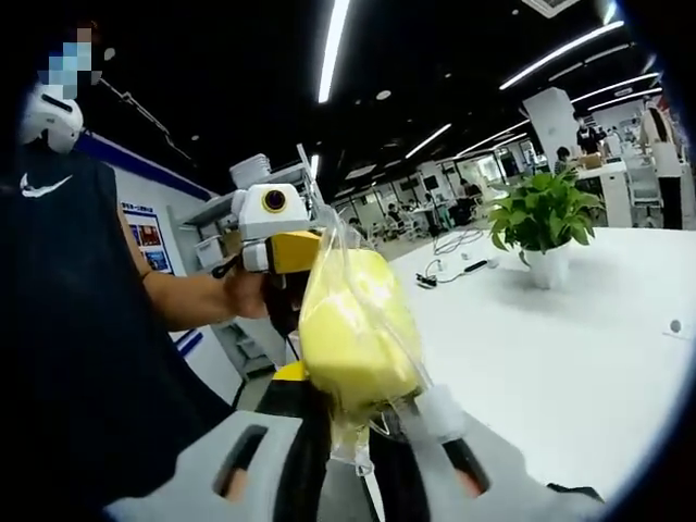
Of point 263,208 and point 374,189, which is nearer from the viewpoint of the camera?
point 263,208

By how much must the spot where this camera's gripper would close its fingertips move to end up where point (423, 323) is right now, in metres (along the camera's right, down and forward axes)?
(0.216, 0.150, 0.528)

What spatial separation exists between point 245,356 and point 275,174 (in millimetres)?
1982

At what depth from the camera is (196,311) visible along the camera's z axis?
0.273 meters

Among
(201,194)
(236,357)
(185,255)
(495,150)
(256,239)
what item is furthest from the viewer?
(495,150)

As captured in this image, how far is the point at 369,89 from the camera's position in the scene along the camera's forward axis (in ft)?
8.306

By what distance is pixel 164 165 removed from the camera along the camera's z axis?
1861mm

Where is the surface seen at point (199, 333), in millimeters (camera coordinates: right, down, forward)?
(-1415, 725, 1740)

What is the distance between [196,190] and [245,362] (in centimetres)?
231.3

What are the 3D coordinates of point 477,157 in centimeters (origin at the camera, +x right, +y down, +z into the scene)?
(349.4, -270.6, 510.2)

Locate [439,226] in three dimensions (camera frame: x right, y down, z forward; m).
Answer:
(2.187, -0.722, 5.216)

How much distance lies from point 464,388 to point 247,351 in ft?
8.062

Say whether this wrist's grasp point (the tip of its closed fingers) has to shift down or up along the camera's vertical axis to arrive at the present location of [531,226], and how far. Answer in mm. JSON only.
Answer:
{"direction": "up", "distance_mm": 131}

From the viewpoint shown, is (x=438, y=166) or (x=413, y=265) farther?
(x=438, y=166)

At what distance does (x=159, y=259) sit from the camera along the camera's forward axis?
1.464 meters

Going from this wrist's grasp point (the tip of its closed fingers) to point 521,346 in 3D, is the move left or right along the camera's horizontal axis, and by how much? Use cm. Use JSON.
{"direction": "right", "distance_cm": 35.5}

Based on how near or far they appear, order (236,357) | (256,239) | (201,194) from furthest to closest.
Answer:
1. (201,194)
2. (236,357)
3. (256,239)

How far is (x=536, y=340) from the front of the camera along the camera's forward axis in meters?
0.342

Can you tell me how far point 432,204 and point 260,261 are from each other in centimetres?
600.3

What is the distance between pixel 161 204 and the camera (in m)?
1.680

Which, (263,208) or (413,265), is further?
(413,265)

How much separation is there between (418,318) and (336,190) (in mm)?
5765

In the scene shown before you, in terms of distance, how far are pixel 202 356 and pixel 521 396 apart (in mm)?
2232

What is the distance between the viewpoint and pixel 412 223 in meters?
5.856

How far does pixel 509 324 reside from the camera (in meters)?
0.445

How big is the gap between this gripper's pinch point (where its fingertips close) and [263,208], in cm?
17.5

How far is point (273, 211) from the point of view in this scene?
22.6 cm
